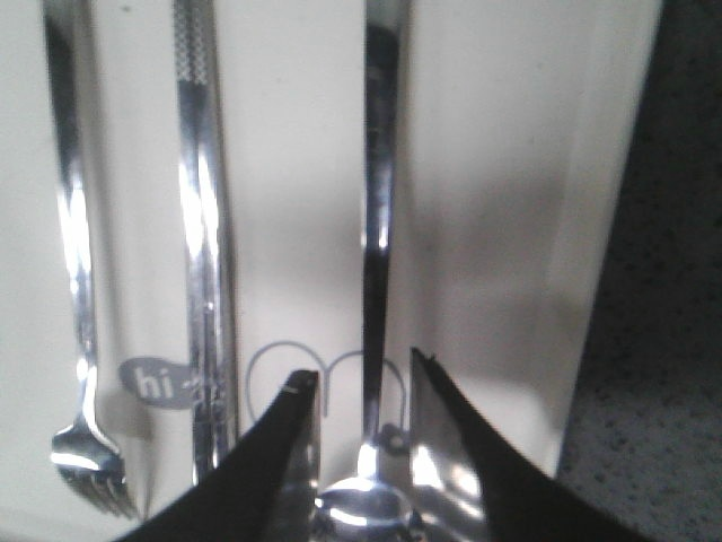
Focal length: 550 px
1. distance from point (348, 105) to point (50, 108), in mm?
Roughly 81 mm in a straight line.
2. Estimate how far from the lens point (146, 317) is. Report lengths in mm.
Looks like 165 mm.
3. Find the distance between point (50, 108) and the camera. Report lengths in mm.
It's roughly 148 mm from the lens.
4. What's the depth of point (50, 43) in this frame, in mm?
Estimated at 139 mm.
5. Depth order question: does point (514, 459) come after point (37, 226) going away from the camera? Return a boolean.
False
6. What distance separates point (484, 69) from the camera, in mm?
122 mm or so.
